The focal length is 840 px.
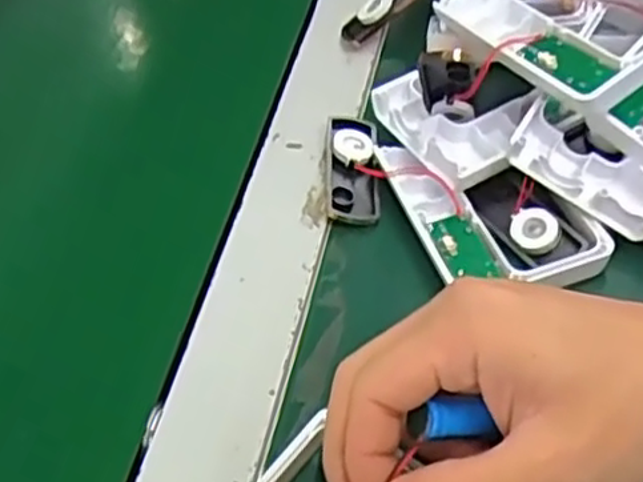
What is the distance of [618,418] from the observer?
224 millimetres

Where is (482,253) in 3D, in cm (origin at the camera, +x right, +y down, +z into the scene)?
(6.3, 0.5, 32.7)

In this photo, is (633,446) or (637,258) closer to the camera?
(633,446)

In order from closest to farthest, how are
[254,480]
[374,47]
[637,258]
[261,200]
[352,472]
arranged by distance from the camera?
[352,472], [254,480], [637,258], [261,200], [374,47]

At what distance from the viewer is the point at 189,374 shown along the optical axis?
314mm

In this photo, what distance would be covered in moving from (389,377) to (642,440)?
72 mm

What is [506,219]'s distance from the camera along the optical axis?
0.351m

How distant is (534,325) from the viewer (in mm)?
231

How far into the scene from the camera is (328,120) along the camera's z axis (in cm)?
38.9

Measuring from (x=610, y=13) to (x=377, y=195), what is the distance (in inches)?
5.04

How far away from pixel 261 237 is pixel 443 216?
0.077 metres

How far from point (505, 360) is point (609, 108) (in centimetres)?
13.4

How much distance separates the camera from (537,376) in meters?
0.226

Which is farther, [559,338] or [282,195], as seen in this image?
[282,195]

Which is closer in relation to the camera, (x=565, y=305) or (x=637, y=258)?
(x=565, y=305)

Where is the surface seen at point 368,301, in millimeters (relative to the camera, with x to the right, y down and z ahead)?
(18, 24, 329)

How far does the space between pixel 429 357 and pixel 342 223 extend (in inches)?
5.08

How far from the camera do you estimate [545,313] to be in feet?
0.769

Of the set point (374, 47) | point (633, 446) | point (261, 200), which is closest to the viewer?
point (633, 446)

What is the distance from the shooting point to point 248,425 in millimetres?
299

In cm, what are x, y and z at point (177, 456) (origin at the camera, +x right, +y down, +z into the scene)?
(-5.0, 7.5, 29.2)

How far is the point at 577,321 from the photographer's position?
9.24 inches

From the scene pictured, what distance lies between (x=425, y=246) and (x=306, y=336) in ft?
0.196
